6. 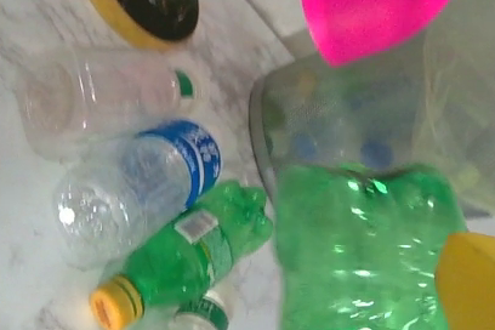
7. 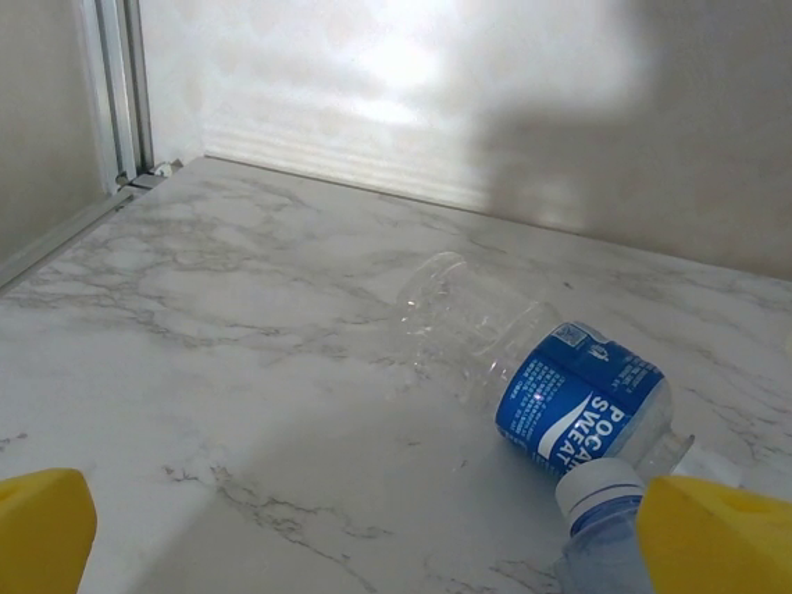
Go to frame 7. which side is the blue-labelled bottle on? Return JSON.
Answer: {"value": "right"}
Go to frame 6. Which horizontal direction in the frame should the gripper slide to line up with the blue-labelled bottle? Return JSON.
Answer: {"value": "left"}
